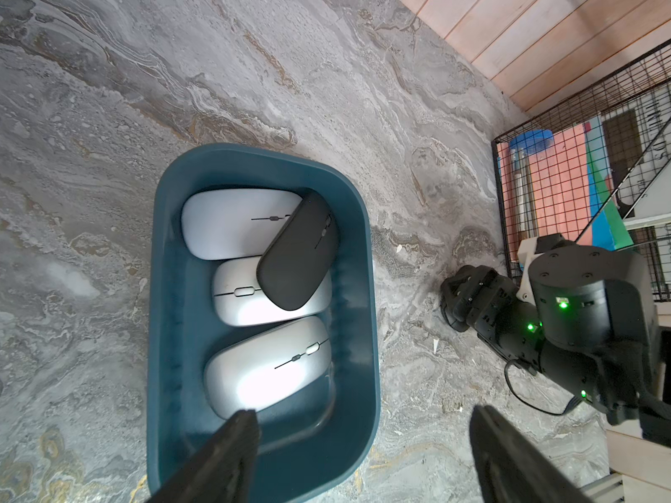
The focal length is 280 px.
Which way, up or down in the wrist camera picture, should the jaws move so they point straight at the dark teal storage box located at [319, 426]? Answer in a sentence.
Move down in the image.

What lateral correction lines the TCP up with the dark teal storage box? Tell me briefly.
Maybe 4.3 centimetres left.

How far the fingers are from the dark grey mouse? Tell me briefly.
Around 15.8 centimetres, I'd say.

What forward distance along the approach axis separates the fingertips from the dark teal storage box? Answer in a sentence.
That'd be 11.3 centimetres.

